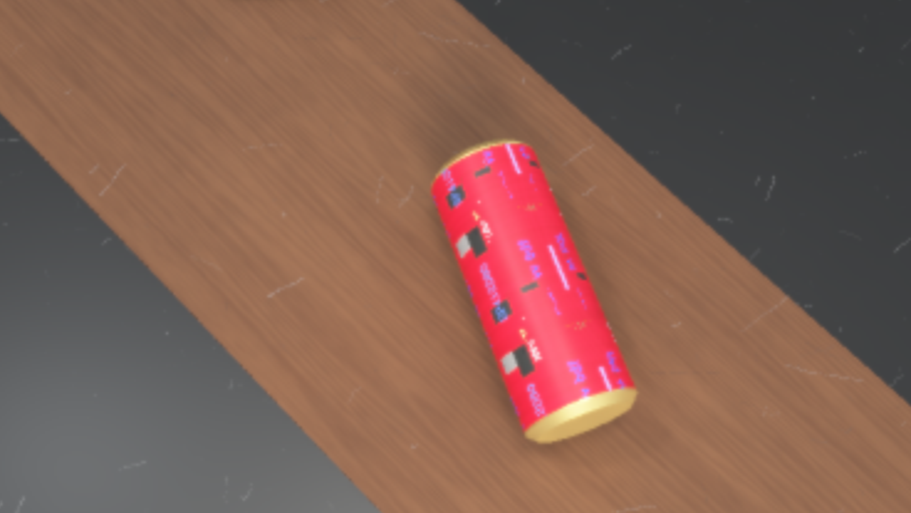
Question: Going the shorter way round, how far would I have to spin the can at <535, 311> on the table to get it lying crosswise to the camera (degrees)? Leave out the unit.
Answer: 70

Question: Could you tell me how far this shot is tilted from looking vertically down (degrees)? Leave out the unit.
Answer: 23

